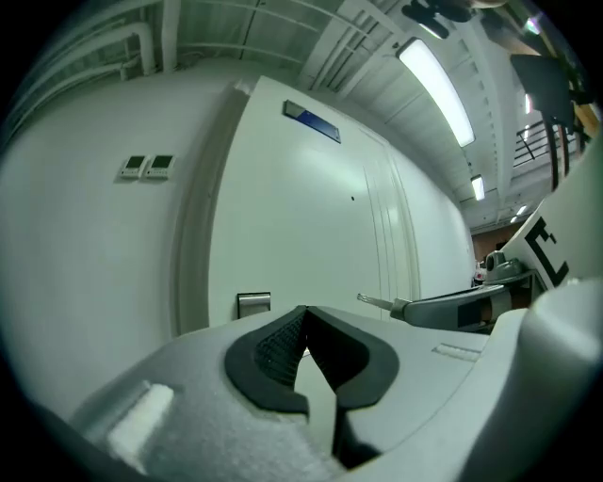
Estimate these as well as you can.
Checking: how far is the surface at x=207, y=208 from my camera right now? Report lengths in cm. About 33.6 cm.
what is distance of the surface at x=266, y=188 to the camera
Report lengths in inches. Roughly 13.6 in.
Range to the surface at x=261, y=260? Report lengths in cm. Depth: 31.2 cm.
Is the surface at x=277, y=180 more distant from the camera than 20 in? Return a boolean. false
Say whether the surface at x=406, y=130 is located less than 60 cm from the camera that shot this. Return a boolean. false
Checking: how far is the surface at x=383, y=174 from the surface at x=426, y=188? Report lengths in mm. Around 892 mm.
